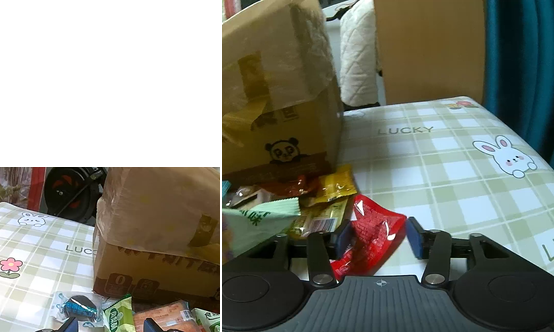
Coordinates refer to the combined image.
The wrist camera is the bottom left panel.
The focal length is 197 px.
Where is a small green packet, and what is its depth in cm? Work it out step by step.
Position in the image: (118, 326)
Edges: (103, 324), (133, 321)
Span in pixels = √((133 - 103)² + (324 - 321)²) = 30 px
Real span ≈ 3.9 cm
Distance = focal length × real span / span in pixels = 197 × 3.9 / 30 = 25.6 cm
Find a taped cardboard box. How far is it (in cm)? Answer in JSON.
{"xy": [167, 223], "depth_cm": 22.9}
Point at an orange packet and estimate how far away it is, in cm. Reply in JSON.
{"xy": [167, 315], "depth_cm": 24.1}
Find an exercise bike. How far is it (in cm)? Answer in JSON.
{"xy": [75, 184], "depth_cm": 119.3}
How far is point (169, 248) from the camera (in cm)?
25.2
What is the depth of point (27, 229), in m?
0.409
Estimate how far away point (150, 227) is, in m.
0.233
